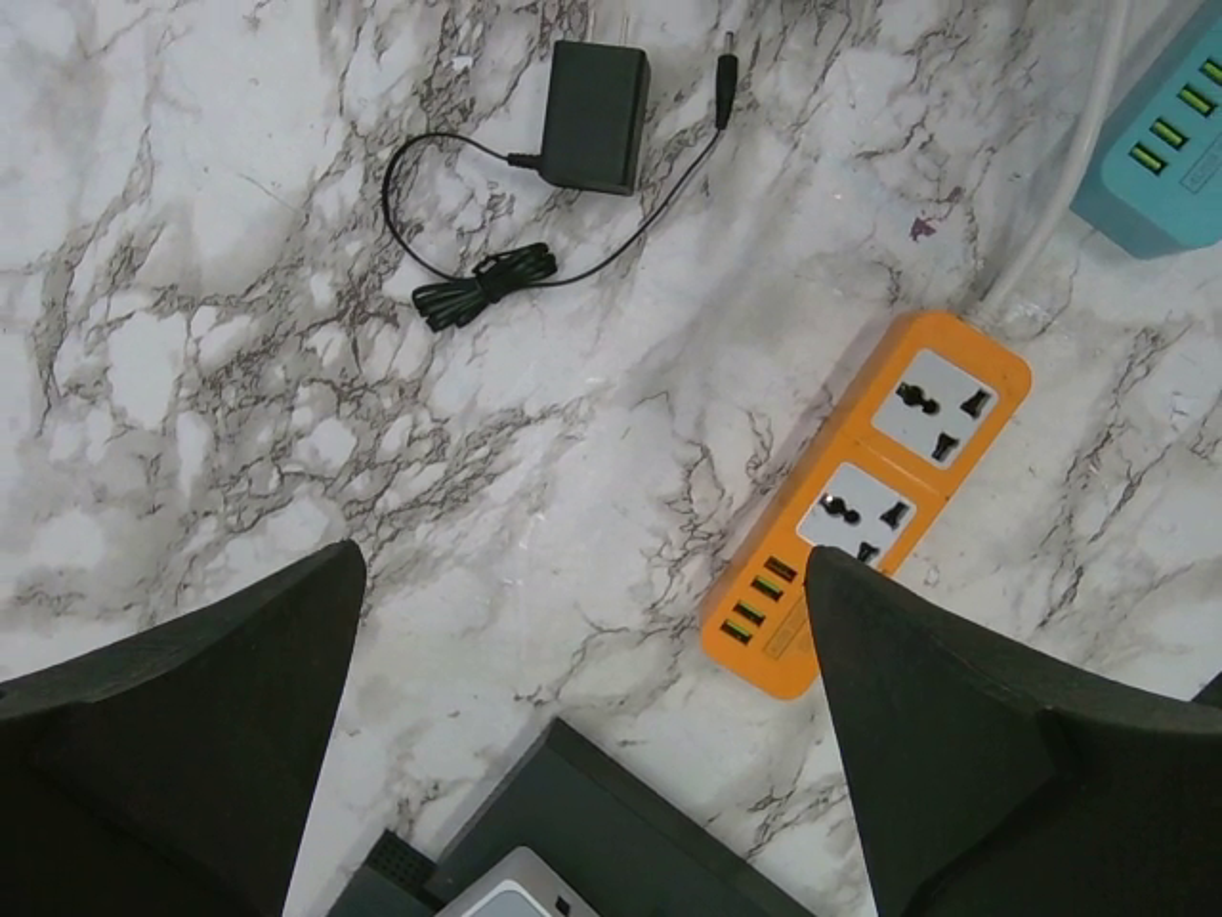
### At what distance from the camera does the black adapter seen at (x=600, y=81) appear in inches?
10.8

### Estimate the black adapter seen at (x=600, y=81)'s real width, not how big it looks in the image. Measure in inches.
1.4

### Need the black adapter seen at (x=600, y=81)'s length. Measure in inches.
2.0

